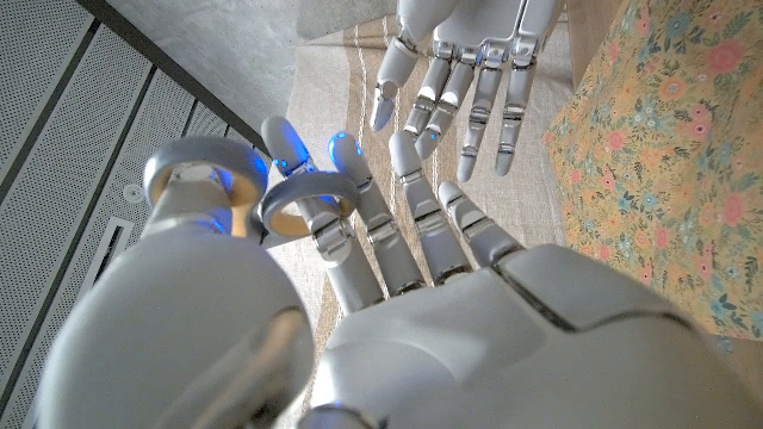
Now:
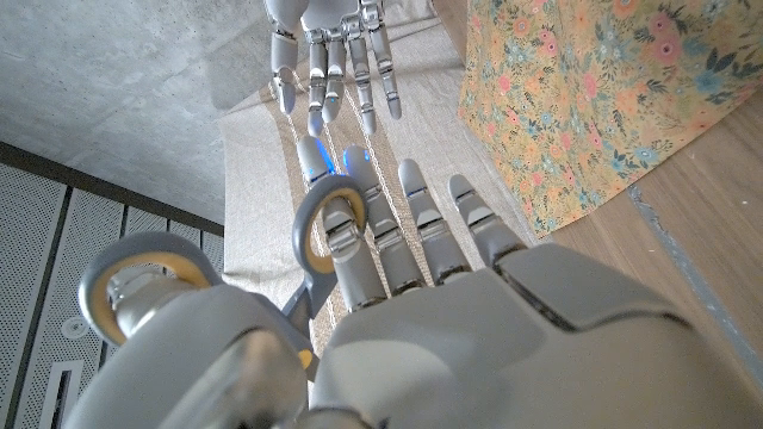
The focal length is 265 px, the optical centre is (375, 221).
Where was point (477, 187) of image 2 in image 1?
[532, 226]
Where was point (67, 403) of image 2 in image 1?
[114, 253]
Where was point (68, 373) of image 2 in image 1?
[120, 229]
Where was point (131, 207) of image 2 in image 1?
[200, 103]
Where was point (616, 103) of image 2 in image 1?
[759, 251]
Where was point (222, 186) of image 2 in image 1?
[282, 111]
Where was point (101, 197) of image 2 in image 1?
[178, 84]
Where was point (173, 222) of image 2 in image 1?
[231, 128]
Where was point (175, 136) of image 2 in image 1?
[254, 49]
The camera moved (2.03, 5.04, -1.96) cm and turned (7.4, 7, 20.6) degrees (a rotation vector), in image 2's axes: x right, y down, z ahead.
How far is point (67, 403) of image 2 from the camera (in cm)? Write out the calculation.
Same point in image 1: (114, 253)
Lens distortion: small, but non-square pixels can throw off triangulation
Depth by eye ≈ 88.2 cm
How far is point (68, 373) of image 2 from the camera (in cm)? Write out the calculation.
Same point in image 1: (120, 229)
Lens distortion: small, but non-square pixels can throw off triangulation
Depth by eye ≈ 90.6 cm
